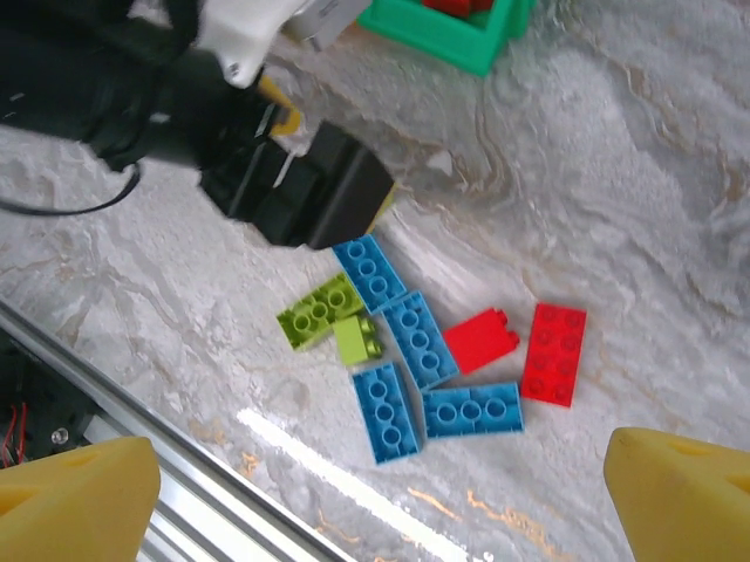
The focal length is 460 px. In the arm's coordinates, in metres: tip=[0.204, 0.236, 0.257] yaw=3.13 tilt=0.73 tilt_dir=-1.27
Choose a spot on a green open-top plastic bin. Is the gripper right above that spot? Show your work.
Green open-top plastic bin: pixel (470, 43)
Spot straight below the gripper: (470, 412)
Gap right in the picture: about 0.021 m
Gap up in the picture: about 0.257 m
Picture right, in the arm's axes = (cos(yaw), sin(yaw)) = (cos(3.13), sin(3.13)) = (-1.000, 0.012)
Picture up, in the arm's axes = (-sin(yaw), cos(yaw)) = (-0.012, -1.000)
Move = gap right * picture right + gap up * picture up = 0.021 * (-1.000, 0.012) + 0.257 * (-0.012, -1.000) = (-0.024, -0.257) m
Target = tip + move = (0.204, 0.236) + (-0.024, -0.257) = (0.180, -0.021) m
Distance to move = sqrt((-0.024)^2 + (-0.257)^2) = 0.258 m
Lined up (within 0.02 m)? 0.258 >= 0.02, so no
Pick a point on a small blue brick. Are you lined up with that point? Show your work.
Small blue brick: pixel (379, 286)
Spot straight below the gripper: (470, 412)
Gap right in the picture: about -0.059 m
Gap up in the picture: about 0.090 m
Picture right, in the arm's axes = (cos(yaw), sin(yaw)) = (cos(3.13), sin(3.13)) = (-1.000, 0.012)
Picture up, in the arm's axes = (-sin(yaw), cos(yaw)) = (-0.012, -1.000)
Move = gap right * picture right + gap up * picture up = -0.059 * (-1.000, 0.012) + 0.090 * (-0.012, -1.000) = (0.058, -0.091) m
Target = tip + move = (0.204, 0.236) + (0.058, -0.091) = (0.262, 0.145) m
Distance to move = sqrt(0.058^2 + (-0.091)^2) = 0.108 m
Lined up (within 0.02 m)? 0.108 >= 0.02, so no
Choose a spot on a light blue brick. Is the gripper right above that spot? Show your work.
Light blue brick: pixel (413, 324)
Spot straight below the gripper: (470, 412)
Gap right in the picture: about -0.036 m
Gap up in the picture: about 0.061 m
Picture right, in the arm's axes = (cos(yaw), sin(yaw)) = (cos(3.13), sin(3.13)) = (-1.000, 0.012)
Picture up, in the arm's axes = (-sin(yaw), cos(yaw)) = (-0.012, -1.000)
Move = gap right * picture right + gap up * picture up = -0.036 * (-1.000, 0.012) + 0.061 * (-0.012, -1.000) = (0.035, -0.061) m
Target = tip + move = (0.204, 0.236) + (0.035, -0.061) = (0.239, 0.175) m
Distance to move = sqrt(0.035^2 + (-0.061)^2) = 0.070 m
Lined up (within 0.02 m)? 0.070 >= 0.02, so no
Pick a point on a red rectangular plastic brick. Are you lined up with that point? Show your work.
Red rectangular plastic brick: pixel (558, 328)
Spot straight below the gripper: (470, 412)
Gap right in the picture: about 0.060 m
Gap up in the picture: about 0.053 m
Picture right, in the arm's axes = (cos(yaw), sin(yaw)) = (cos(3.13), sin(3.13)) = (-1.000, 0.012)
Picture up, in the arm's axes = (-sin(yaw), cos(yaw)) = (-0.012, -1.000)
Move = gap right * picture right + gap up * picture up = 0.060 * (-1.000, 0.012) + 0.053 * (-0.012, -1.000) = (-0.061, -0.052) m
Target = tip + move = (0.204, 0.236) + (-0.061, -0.052) = (0.143, 0.184) m
Distance to move = sqrt((-0.061)^2 + (-0.052)^2) = 0.080 m
Lined up (within 0.02 m)? 0.080 >= 0.02, so no
